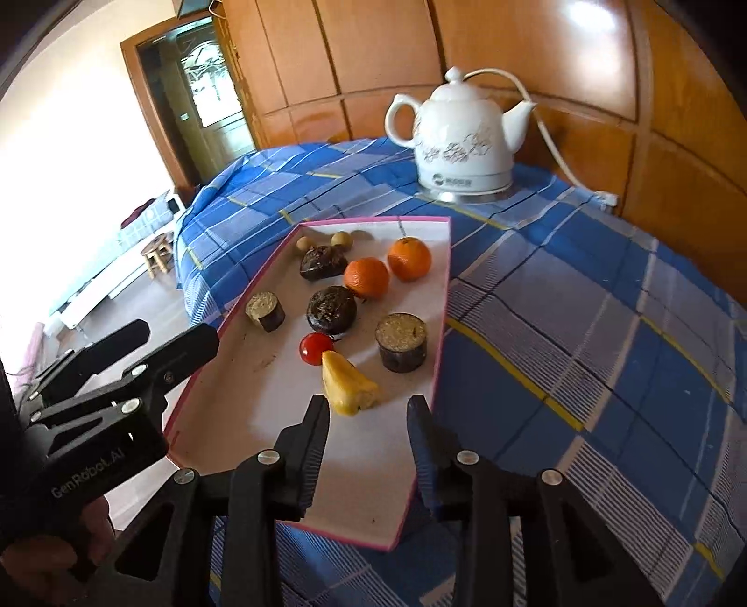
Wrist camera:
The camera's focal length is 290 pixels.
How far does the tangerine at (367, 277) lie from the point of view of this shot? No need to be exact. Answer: It's 24 cm away.
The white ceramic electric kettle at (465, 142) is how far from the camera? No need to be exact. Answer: Somewhere near 30 cm.
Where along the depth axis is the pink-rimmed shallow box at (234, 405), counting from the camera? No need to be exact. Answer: Maybe 21 cm.
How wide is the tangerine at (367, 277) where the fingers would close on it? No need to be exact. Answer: roughly 4 cm
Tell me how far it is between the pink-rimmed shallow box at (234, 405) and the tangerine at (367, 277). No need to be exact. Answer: Around 16 cm, point to point.
